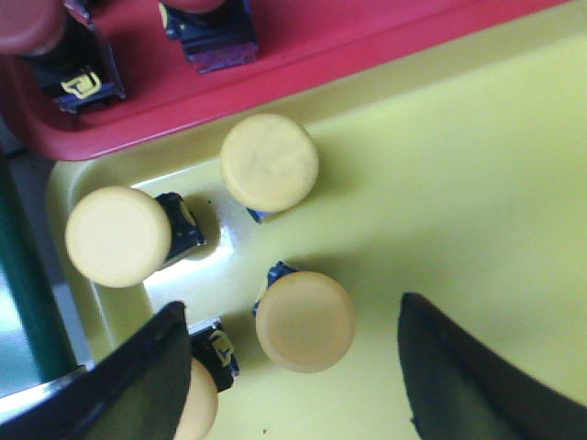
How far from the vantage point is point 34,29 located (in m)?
0.17

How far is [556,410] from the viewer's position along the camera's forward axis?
0.07 m

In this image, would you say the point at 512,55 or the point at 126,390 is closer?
the point at 126,390

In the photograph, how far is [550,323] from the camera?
25.0 cm

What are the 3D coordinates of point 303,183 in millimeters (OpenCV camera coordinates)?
(5, -10, 174)

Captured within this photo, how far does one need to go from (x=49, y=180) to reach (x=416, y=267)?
7.58 inches

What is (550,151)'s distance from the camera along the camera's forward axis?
254 millimetres

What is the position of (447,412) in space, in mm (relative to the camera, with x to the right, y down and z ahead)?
(29, 38, 85)

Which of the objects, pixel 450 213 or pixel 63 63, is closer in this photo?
pixel 63 63

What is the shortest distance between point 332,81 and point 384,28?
56 mm

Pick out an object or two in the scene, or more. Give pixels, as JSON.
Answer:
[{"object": "red tray", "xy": [366, 36]}]

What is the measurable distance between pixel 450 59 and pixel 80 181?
196 mm

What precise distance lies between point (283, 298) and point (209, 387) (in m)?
0.04

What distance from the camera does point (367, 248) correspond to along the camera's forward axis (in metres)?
0.25

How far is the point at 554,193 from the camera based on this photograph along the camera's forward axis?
25.3 centimetres

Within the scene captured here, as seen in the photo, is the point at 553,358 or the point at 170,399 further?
the point at 553,358

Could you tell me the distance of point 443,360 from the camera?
0.09 meters

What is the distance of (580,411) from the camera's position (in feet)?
0.22
